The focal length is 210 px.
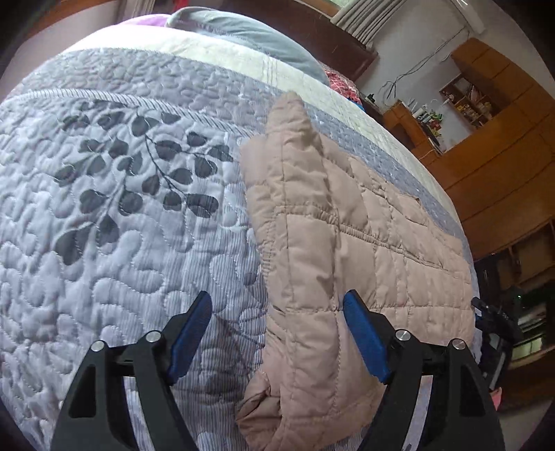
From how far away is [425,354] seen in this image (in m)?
0.060

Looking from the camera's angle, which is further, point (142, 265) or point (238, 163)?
point (238, 163)

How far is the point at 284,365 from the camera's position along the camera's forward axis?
0.353 ft

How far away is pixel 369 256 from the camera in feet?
0.507

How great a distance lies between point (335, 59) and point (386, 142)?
217.0 centimetres

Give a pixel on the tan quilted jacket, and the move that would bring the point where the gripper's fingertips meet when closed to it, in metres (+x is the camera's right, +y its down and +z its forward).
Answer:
(347, 243), offset (0.050, -0.030, 0.015)

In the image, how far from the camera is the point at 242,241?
0.525ft

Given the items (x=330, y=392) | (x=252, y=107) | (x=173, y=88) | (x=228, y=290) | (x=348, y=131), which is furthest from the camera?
(x=348, y=131)

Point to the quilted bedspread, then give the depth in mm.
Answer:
[121, 215], 120 mm

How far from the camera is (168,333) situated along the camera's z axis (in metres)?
0.072

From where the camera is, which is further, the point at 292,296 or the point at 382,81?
the point at 382,81

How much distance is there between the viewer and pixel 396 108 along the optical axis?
2125 mm

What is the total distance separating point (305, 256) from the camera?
0.120 meters

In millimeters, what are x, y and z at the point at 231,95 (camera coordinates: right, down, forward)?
(-58, -183, 229)

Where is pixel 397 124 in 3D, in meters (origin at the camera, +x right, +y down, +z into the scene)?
(1.539, -1.432, 2.126)

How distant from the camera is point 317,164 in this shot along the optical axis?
0.156m

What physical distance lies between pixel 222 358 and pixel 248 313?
37 mm

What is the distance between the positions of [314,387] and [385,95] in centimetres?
314.1

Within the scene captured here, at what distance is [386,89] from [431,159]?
1.195 m

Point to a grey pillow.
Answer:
(250, 38)
